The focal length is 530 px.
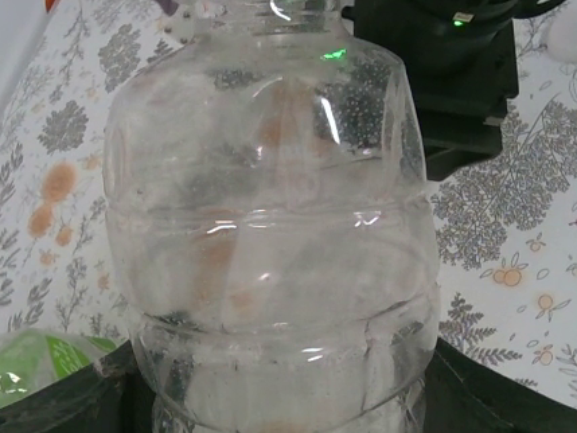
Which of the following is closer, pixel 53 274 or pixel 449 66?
pixel 449 66

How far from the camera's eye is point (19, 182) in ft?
1.76

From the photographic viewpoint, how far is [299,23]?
81 mm

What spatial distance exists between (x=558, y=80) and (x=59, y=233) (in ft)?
1.42

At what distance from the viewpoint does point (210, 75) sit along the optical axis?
7.8cm

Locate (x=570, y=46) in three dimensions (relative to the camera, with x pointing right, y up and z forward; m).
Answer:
(0.192, 0.115, 0.366)

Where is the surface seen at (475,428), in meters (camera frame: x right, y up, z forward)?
(0.030, -0.034, 0.081)

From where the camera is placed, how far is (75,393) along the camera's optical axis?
0.09 metres

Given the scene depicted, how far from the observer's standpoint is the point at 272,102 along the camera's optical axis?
75 mm

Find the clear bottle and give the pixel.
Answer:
(273, 285)

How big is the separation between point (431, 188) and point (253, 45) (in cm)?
30.9

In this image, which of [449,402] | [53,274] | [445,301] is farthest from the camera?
[53,274]

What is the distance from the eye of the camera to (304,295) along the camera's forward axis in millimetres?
73

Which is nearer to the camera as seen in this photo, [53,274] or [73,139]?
[53,274]

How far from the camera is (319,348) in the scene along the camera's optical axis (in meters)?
0.07

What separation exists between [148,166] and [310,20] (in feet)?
0.11

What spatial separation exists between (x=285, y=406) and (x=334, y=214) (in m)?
0.03

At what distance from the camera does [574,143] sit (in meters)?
0.34
